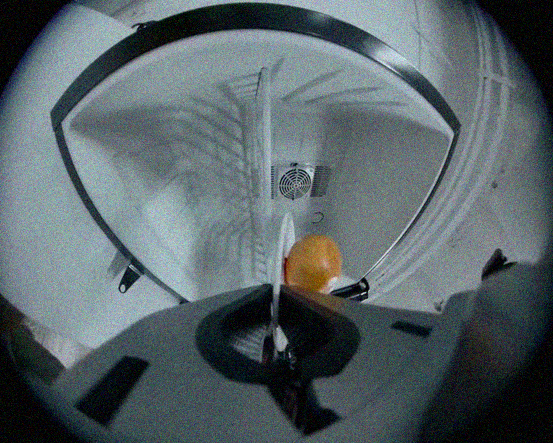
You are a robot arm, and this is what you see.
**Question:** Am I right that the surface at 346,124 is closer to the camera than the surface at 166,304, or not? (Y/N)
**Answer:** N.

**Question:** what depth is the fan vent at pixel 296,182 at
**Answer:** 312 mm.

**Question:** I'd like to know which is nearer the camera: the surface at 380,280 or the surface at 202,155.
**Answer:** The surface at 202,155.

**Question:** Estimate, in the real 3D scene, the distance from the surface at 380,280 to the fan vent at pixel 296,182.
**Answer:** 2396 mm.

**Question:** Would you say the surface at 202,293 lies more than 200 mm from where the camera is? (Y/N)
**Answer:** Y.

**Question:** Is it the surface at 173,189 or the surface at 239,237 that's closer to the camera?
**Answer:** The surface at 173,189.

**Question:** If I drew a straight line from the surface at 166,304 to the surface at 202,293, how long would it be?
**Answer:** 84 mm.

